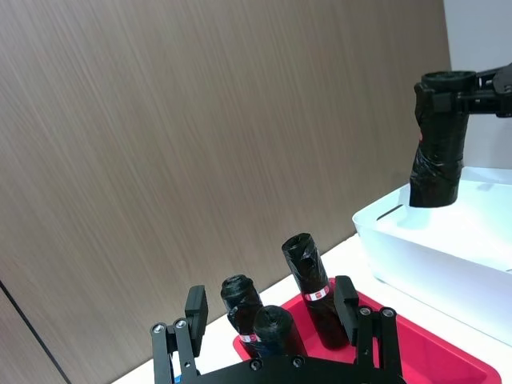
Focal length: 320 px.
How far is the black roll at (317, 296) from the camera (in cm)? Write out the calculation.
Actual span ≈ 16.1 cm
Edge pixels: (294, 236), (338, 347)
Span in the image = √((338 − 294)² + (347 − 236)²) = 119 px
Distance = focal length × actual span ÷ span in the image = 320 × 16.1 ÷ 119 = 43.3 cm
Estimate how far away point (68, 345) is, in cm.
46.8
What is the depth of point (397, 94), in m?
0.706
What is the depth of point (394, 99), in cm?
70.5
